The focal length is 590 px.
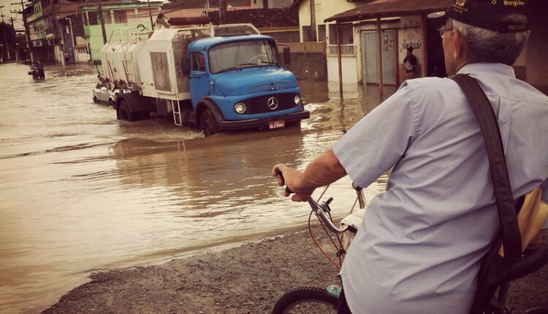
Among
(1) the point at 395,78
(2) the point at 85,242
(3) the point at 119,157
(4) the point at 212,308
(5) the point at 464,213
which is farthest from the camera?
(1) the point at 395,78

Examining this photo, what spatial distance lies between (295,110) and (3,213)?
7845mm

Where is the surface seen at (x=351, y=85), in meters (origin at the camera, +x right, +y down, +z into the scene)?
(3.65, -3.37, 27.86)

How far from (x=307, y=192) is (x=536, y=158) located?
2.74 ft

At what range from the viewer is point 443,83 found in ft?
6.08

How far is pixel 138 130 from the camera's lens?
57.8 feet

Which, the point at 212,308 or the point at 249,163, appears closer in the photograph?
the point at 212,308

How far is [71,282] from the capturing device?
18.0 ft

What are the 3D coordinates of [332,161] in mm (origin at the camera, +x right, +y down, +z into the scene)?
(198, 16, 2025)

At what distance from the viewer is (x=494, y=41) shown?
1869 millimetres

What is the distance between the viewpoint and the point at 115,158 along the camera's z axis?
13133 millimetres

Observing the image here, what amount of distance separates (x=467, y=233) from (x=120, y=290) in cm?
368

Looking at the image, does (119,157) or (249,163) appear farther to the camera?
(119,157)

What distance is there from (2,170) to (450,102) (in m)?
12.2

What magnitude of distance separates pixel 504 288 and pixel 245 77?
12520 mm

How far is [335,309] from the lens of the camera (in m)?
2.91

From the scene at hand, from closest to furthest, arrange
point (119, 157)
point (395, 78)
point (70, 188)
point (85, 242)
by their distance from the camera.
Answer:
point (85, 242) < point (70, 188) < point (119, 157) < point (395, 78)

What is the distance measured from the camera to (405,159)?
6.20 feet

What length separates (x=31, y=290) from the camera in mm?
5426

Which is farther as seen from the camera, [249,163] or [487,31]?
[249,163]

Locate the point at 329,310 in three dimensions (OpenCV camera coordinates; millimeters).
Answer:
(277, 772, 2986)

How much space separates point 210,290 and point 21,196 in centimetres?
624

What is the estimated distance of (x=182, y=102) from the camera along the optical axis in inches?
658
